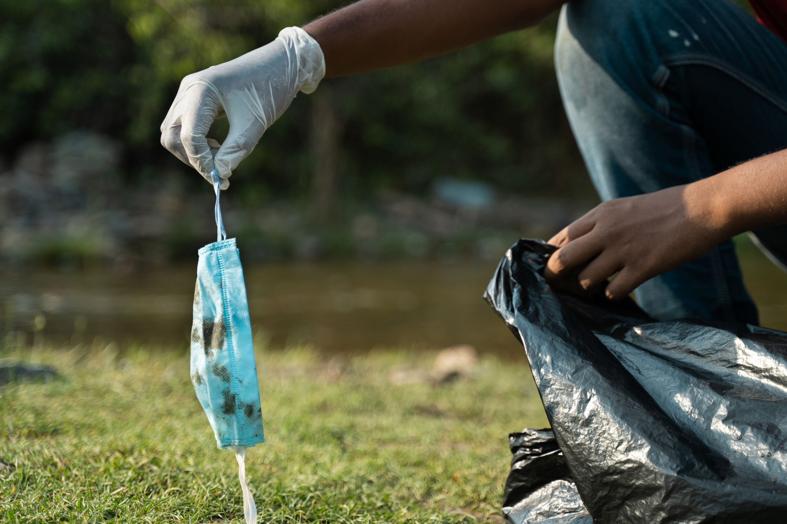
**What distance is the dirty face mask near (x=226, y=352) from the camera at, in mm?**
649 mm

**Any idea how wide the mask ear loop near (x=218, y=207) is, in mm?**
4 mm

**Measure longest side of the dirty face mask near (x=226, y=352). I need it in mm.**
278 mm

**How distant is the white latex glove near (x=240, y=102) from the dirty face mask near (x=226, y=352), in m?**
0.240 m

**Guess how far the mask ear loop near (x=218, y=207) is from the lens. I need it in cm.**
68.6 cm

